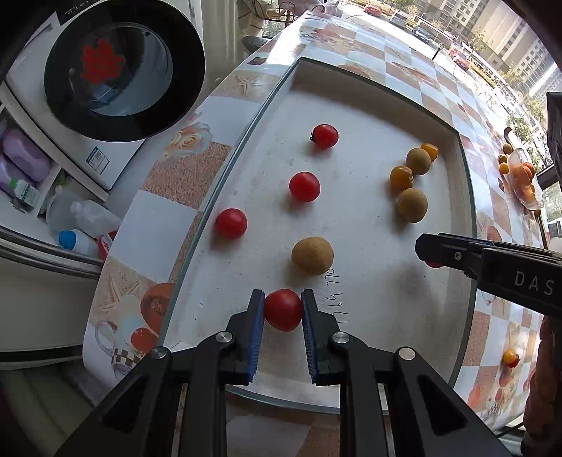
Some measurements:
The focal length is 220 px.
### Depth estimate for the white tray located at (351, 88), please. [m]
~0.189 m.

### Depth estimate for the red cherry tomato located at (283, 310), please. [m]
~0.112 m.

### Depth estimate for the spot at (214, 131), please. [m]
~0.174 m.

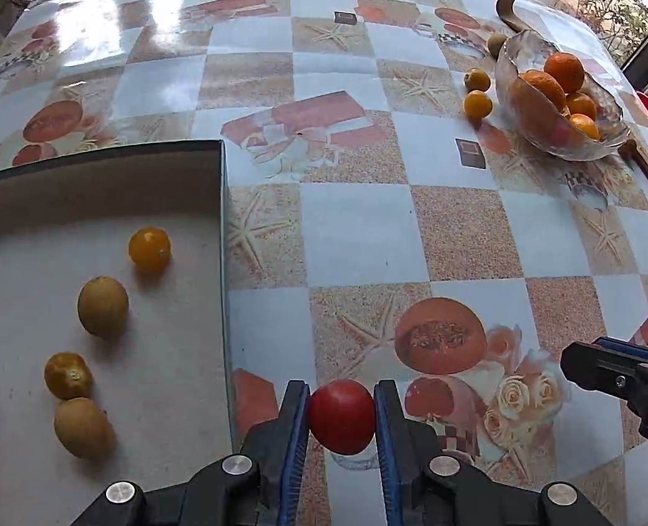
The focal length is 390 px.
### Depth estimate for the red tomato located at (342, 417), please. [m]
~0.105 m.

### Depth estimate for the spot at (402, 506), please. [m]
~0.064 m.

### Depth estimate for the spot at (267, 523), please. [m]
~0.062 m.

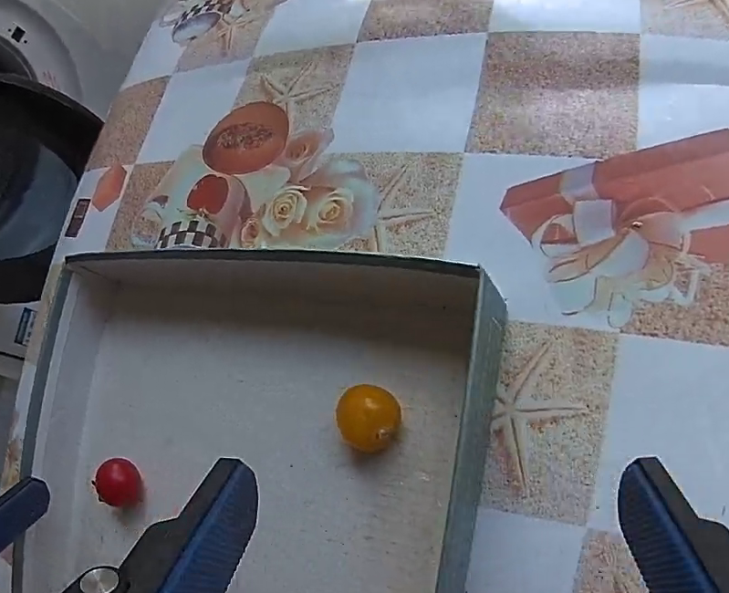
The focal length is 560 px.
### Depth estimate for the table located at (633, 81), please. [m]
~0.190 m.

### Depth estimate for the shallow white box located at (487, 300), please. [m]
~0.161 m.

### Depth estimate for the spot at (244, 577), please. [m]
~0.195 m.

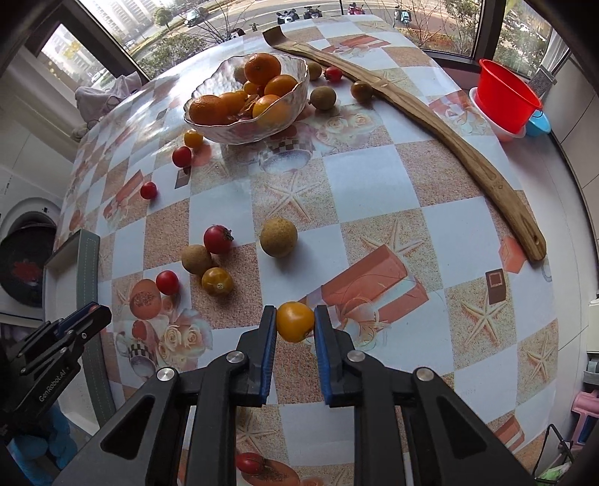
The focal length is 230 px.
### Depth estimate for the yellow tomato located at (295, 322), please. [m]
~0.107 m.

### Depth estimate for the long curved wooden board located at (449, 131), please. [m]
~0.150 m.

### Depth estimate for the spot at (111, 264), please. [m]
~0.220 m.

